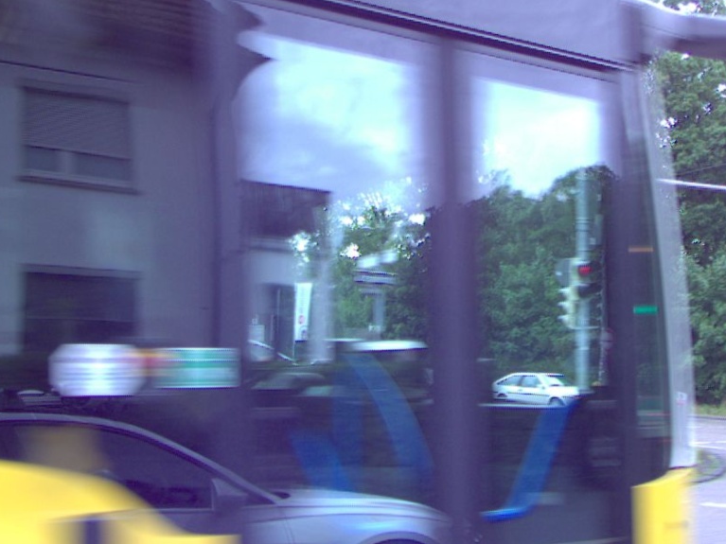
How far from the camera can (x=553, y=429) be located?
9.29ft

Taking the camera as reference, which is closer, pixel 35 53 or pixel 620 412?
pixel 35 53

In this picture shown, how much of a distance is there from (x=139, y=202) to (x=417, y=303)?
82 cm

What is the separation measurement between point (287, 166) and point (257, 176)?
18 centimetres

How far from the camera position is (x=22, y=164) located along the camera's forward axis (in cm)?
383

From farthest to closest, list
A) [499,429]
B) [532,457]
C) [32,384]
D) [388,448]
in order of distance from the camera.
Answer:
[532,457], [499,429], [388,448], [32,384]

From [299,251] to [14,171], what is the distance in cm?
167

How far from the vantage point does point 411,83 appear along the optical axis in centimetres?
259

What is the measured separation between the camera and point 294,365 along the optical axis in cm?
302

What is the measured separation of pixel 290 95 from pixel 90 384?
273 centimetres

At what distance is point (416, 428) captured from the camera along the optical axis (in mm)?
2506

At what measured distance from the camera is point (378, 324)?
2.47 metres

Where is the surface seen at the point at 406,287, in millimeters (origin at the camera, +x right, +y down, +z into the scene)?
(117, 41, 2542)

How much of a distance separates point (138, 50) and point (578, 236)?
1430mm

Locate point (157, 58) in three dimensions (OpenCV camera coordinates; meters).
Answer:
(-0.47, -0.47, 2.15)

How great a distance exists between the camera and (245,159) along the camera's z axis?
4588mm

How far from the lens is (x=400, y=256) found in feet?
8.31

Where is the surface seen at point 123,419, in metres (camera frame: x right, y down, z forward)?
(-0.52, 0.31, 1.98)

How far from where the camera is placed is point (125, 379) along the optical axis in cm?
205

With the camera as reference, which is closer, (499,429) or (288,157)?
(499,429)

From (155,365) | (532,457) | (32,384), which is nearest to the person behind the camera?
(32,384)

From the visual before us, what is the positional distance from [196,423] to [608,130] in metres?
1.78

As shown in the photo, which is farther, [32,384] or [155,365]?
[155,365]
